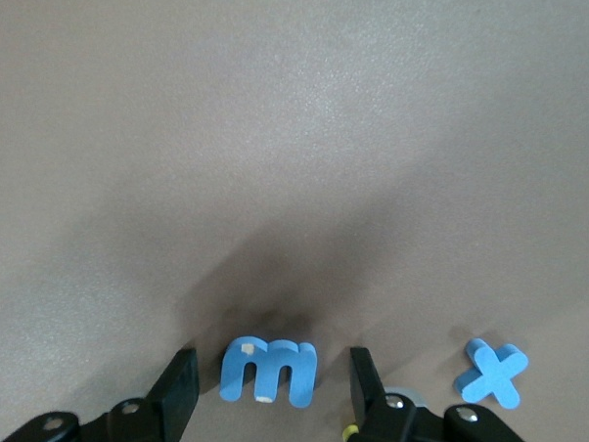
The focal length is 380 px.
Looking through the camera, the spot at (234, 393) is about 14 cm away.
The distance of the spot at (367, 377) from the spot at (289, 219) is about 6 cm.
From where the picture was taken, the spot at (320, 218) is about 15 cm away.
